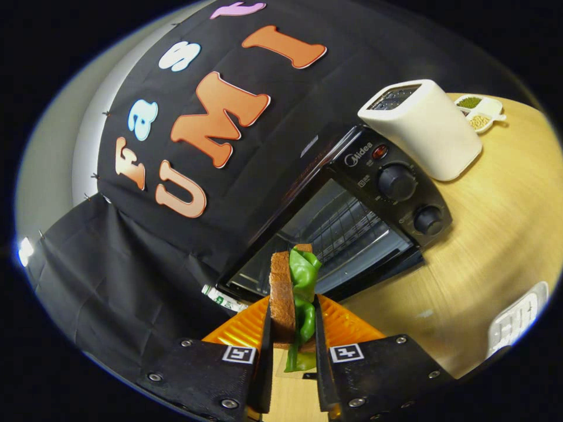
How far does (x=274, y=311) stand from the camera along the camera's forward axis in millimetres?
103

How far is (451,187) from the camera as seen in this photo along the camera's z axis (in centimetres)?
20.5

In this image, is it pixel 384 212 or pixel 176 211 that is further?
pixel 176 211

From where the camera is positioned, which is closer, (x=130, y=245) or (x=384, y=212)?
(x=384, y=212)

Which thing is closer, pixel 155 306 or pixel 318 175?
pixel 318 175

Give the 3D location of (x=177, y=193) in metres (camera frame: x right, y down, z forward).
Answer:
(-0.465, -0.093, 0.773)

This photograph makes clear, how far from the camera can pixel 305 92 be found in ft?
1.57

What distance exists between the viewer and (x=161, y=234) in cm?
94.3

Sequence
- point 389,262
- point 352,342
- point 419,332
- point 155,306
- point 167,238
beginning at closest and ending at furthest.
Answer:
1. point 352,342
2. point 419,332
3. point 389,262
4. point 155,306
5. point 167,238

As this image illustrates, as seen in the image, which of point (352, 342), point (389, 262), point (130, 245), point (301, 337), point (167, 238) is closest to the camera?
point (352, 342)

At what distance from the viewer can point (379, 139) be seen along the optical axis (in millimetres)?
135

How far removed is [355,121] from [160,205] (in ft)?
3.07

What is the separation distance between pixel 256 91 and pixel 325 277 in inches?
24.44

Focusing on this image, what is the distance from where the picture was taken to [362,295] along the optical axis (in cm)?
24.7

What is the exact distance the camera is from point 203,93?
1.680ft

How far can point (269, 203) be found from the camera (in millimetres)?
721

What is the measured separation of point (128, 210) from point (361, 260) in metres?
1.23

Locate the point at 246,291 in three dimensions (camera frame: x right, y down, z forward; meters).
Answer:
(-0.056, 0.142, 0.272)

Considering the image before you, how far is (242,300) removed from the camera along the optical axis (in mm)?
270

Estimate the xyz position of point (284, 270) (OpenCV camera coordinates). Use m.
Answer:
(0.002, 0.047, 0.128)

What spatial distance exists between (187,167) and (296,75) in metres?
0.56

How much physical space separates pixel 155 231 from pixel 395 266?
114.9cm

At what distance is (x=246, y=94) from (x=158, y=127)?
0.41 m
